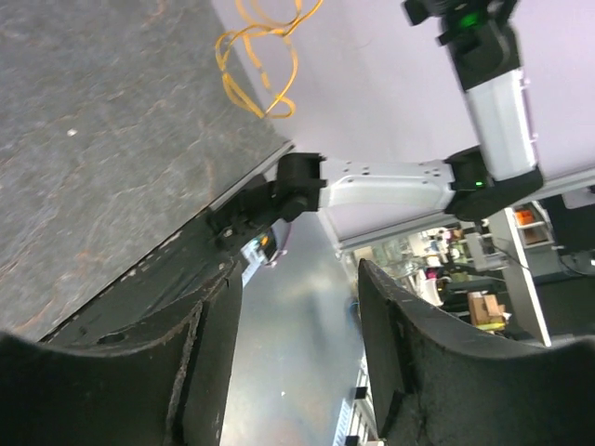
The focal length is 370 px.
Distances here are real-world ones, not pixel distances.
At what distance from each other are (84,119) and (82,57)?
8.2cm

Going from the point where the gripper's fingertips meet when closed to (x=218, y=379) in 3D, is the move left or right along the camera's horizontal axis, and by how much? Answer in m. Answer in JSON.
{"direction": "left", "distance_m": 0.023}

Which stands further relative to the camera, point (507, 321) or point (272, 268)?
point (507, 321)

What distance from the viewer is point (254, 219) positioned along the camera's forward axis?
568 millimetres

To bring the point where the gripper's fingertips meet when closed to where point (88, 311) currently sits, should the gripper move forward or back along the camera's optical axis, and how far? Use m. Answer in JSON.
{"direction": "forward", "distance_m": 0.192}

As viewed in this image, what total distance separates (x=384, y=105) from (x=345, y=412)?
24.59 inches

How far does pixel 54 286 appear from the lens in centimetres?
32.1

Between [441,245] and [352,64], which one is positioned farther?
[441,245]

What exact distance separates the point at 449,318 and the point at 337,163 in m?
0.458

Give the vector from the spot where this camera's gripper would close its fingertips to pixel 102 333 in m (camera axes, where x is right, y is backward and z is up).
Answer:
(-0.189, -0.196, -0.085)

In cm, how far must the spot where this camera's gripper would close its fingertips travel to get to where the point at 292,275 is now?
54.2

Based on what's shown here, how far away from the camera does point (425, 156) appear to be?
78.4 centimetres

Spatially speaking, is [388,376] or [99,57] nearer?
[388,376]

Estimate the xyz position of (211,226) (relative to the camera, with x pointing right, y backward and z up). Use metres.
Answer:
(-0.132, -0.526, -0.003)

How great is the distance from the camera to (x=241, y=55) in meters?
0.761

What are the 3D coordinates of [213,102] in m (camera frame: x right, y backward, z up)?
(-0.155, -0.625, 0.208)

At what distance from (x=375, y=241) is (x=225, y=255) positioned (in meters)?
0.466

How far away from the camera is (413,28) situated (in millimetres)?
685

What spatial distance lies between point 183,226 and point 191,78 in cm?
26.2

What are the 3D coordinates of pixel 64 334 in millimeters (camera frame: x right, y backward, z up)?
(-210, -317, -98)

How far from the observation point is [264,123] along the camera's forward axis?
772 millimetres

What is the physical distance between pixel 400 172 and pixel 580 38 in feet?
1.395

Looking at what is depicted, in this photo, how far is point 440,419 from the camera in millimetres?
65

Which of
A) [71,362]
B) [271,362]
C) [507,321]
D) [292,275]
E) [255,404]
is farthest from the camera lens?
[507,321]

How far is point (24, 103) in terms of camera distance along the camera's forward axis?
0.344 metres

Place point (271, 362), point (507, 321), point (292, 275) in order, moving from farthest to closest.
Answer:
point (507, 321) > point (292, 275) > point (271, 362)

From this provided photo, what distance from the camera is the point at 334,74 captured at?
2.493 feet
